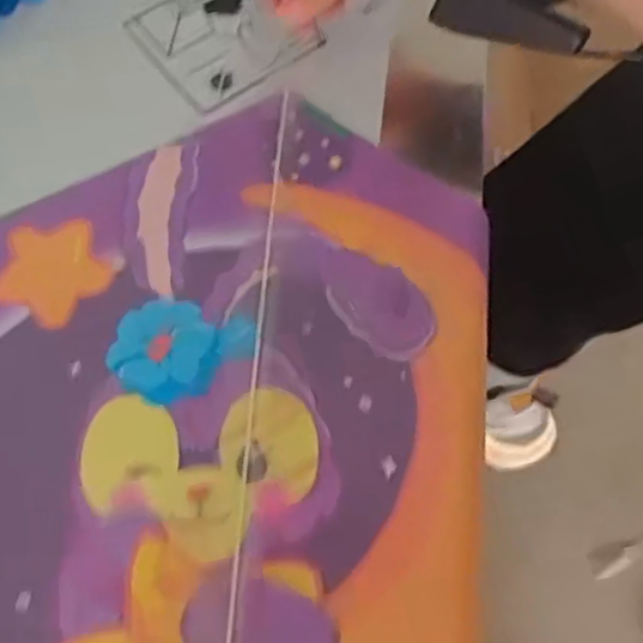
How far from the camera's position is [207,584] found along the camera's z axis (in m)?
0.345

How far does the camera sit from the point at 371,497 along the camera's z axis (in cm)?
36.4

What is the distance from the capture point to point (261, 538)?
1.161 feet

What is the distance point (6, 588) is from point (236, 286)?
17.5 centimetres

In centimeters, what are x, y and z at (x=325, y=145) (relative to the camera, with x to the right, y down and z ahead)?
(0.2, -9.9, 42.4)

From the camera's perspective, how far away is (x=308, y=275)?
0.398 m

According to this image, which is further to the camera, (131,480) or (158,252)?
(158,252)

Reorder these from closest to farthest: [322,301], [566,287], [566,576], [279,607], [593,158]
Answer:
[279,607] < [322,301] < [593,158] < [566,287] < [566,576]

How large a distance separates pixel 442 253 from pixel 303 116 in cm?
10.9

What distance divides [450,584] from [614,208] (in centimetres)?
31.3

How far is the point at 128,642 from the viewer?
0.336m

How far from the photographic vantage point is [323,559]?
1.155ft

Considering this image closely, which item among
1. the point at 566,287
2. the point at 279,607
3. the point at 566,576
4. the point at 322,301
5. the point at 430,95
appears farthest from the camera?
the point at 566,576

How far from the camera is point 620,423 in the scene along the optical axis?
0.864 metres

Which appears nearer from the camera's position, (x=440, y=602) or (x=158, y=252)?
(x=440, y=602)

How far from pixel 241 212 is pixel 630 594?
60.2 centimetres

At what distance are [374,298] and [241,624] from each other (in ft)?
0.532

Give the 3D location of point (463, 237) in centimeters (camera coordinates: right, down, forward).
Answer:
(7.4, -4.5, 41.3)

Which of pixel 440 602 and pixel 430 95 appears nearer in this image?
pixel 440 602

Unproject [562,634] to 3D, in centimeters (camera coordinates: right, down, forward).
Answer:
(22.0, 28.8, 79.7)

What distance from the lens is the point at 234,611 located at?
1.121 feet

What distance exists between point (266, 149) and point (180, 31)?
102 mm

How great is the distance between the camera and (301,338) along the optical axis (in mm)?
386
